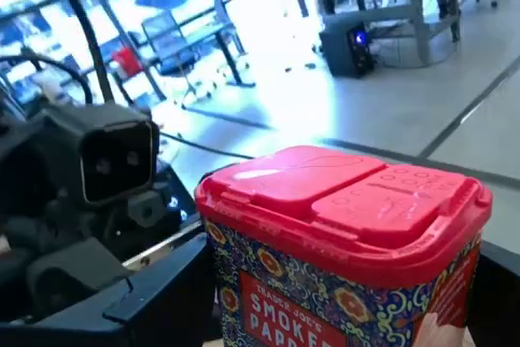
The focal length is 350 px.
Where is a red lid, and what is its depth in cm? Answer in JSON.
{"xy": [377, 220], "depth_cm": 6.9}
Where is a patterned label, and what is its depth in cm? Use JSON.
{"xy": [291, 330], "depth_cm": 8.4}
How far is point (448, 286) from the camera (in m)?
0.073
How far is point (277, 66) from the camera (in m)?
4.935
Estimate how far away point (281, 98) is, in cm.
412.7
